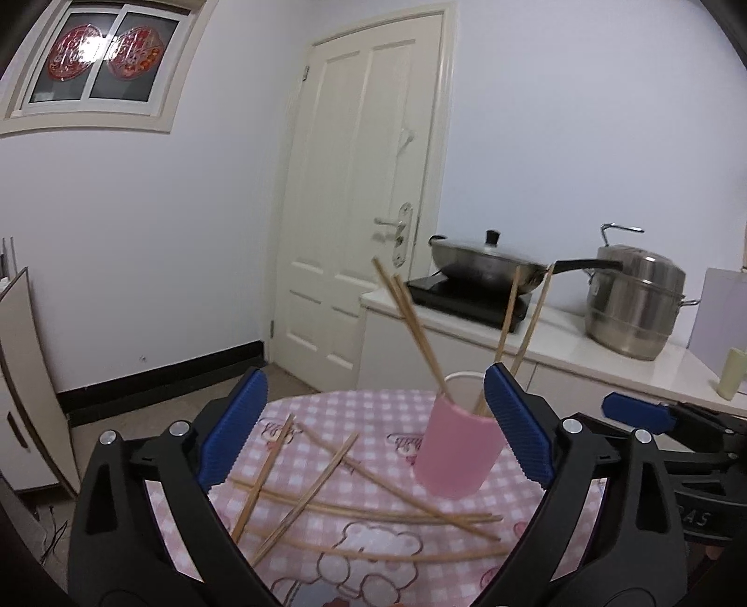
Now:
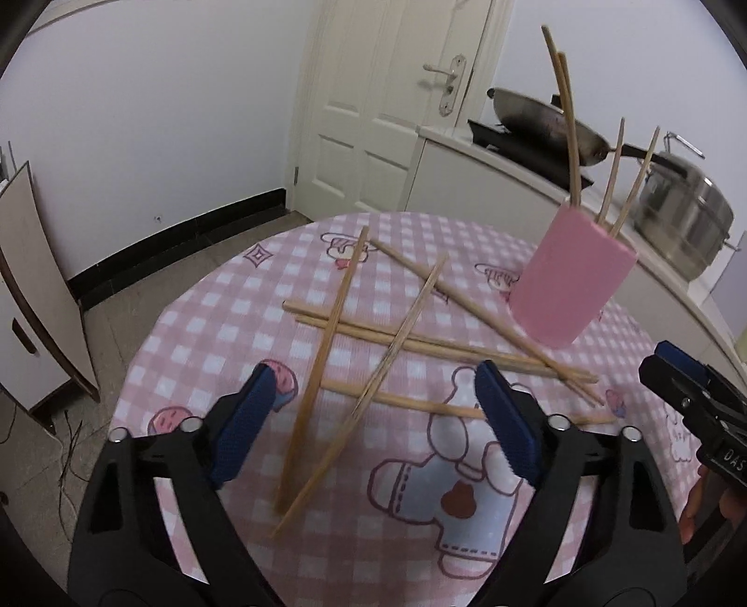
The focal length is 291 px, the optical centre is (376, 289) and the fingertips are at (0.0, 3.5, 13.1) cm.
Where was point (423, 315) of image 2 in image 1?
[328, 485]
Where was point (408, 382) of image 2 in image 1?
[307, 531]
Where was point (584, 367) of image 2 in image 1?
[486, 509]
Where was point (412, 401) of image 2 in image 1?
[307, 544]
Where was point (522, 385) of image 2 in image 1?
[409, 533]
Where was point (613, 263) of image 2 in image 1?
[483, 433]
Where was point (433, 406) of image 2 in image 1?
[324, 548]
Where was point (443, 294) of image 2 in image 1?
[350, 467]
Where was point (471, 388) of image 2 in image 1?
[360, 537]
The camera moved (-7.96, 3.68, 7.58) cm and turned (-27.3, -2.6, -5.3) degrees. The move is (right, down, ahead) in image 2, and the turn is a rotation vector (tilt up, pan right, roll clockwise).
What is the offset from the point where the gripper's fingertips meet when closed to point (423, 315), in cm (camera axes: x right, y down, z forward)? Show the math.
Same point in image 1: (328, 485)
Lens distortion: too large to triangulate
Depth: about 21.1 cm
Right of the camera = (x - centre x) * depth / focal length = (423 - 376) * 21.1 / 291 = 3.4 cm
Down from the camera = (y - centre y) * depth / focal length = (315 - 289) * 21.1 / 291 = 1.9 cm
Offset = (right, down, depth) - fingertips = (3.4, 1.9, 21.1) - (0.0, 3.5, 13.1) = (3.4, -1.6, 8.0) cm
Would the fingertips close on that exact spot? no
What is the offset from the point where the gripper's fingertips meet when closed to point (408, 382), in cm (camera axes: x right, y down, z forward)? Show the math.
Same point in image 1: (307, 531)
Lens distortion: too large to triangulate
Depth: about 16.6 cm
Right of the camera: about 1.9 cm
Down from the camera: about 5.5 cm
Offset = (right, down, depth) - fingertips = (1.9, 5.5, 16.6) - (0.0, 3.5, 13.1) = (1.9, 2.0, 3.5) cm
Would the fingertips close on that exact spot? no
